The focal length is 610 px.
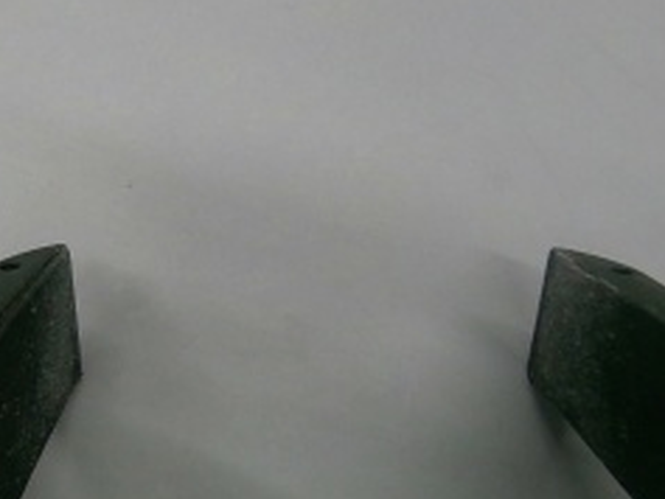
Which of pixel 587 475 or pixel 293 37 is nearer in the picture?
pixel 587 475

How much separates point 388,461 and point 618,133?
4.18 inches

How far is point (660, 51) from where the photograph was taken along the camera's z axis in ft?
0.601

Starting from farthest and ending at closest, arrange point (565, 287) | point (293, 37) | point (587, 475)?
1. point (293, 37)
2. point (587, 475)
3. point (565, 287)

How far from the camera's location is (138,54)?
0.527 ft

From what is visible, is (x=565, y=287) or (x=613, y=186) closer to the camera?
(x=565, y=287)

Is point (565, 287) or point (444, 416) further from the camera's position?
point (444, 416)

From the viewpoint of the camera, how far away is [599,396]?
97mm

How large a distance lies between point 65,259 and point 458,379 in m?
0.090

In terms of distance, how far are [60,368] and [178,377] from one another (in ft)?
0.128

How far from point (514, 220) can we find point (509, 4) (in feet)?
0.222

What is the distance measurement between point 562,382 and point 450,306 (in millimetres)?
43

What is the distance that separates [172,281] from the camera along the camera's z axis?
0.460ft

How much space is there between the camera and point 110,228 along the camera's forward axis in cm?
14.3

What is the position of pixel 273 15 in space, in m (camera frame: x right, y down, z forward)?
(-0.017, -0.066, 0.171)

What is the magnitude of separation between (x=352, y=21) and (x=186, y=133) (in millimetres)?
58

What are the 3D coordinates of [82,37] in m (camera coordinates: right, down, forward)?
(-0.068, -0.058, 0.160)

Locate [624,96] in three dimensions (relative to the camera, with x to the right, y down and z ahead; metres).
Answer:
(0.078, -0.041, 0.176)

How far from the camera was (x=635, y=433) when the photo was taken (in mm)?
89

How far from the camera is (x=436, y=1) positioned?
0.591 feet

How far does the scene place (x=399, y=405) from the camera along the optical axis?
0.452ft

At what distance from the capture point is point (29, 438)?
0.082 m

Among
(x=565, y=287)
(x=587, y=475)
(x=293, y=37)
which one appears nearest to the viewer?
(x=565, y=287)
